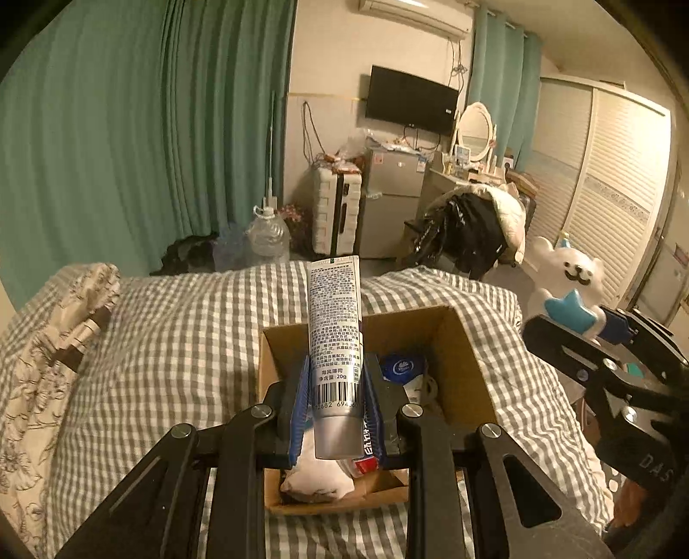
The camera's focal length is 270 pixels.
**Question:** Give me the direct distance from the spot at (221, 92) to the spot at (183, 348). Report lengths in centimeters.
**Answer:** 194.1 cm.

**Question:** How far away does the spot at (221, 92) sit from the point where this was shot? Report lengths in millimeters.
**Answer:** 1351 mm.

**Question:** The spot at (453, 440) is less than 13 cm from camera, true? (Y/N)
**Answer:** Y.

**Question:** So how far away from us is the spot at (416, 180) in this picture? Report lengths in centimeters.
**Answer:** 161.9 cm.

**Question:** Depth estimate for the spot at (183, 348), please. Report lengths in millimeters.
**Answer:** 293 mm.

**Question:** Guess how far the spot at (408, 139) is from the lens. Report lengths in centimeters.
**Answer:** 173.4 cm.

